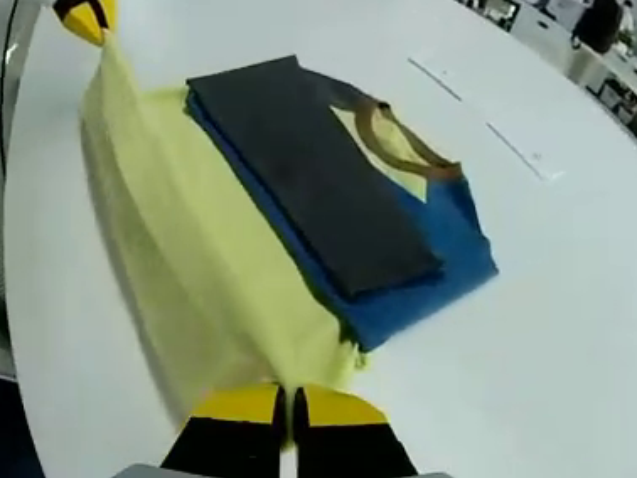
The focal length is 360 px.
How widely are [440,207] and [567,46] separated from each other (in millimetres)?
2164

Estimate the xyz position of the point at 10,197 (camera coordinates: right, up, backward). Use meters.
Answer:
(-0.268, 0.033, -0.227)

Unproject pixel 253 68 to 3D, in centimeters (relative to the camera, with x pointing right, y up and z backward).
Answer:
(-7.3, 20.0, -37.9)

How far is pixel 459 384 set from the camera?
22.3 centimetres

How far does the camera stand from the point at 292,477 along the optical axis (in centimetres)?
17.0

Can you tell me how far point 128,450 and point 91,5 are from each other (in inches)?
13.58

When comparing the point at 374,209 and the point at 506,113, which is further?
the point at 506,113

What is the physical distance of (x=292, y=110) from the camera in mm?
349

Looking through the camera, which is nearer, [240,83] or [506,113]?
[240,83]

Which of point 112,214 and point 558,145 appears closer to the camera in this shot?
point 112,214

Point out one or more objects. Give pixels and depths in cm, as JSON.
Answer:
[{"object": "table", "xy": [575, 335], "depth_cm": 26.6}, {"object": "grey panel", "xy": [312, 169], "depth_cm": 30.4}]

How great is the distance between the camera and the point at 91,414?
16.2cm

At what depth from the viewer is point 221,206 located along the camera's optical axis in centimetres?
26.6

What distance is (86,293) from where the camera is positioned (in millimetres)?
203

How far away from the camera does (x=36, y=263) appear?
0.204m

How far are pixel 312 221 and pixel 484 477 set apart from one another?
0.229m

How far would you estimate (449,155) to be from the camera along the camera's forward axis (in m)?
0.369

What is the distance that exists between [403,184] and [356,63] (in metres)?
0.239
